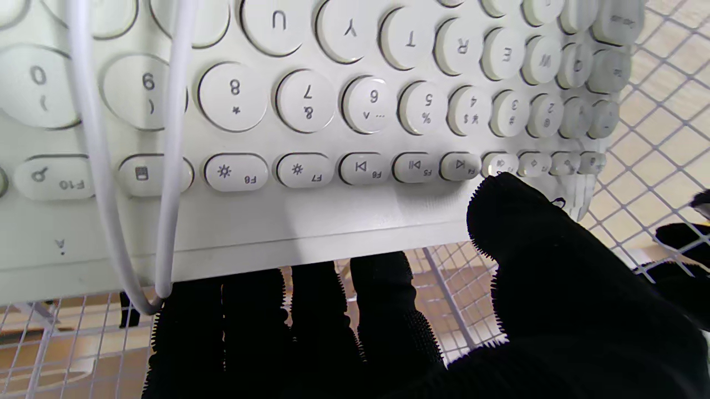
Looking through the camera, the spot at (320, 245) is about 0.10 m away.
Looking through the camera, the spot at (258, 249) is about 0.09 m away.
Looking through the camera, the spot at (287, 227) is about 0.09 m away.
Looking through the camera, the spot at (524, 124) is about 0.10 m away.
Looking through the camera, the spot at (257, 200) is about 0.09 m away.
